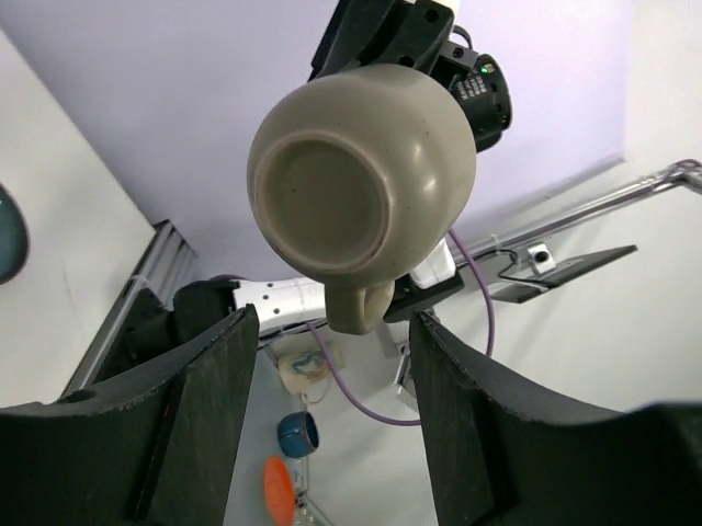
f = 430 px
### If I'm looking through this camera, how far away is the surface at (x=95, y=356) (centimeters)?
48.1 cm

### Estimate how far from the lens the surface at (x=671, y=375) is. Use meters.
1.312 m

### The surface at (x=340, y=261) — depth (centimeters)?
12.2 cm

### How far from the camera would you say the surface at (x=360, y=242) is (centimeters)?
11.8 cm

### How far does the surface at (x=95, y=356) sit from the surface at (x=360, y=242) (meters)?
0.477 m

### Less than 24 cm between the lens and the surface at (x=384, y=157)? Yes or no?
yes

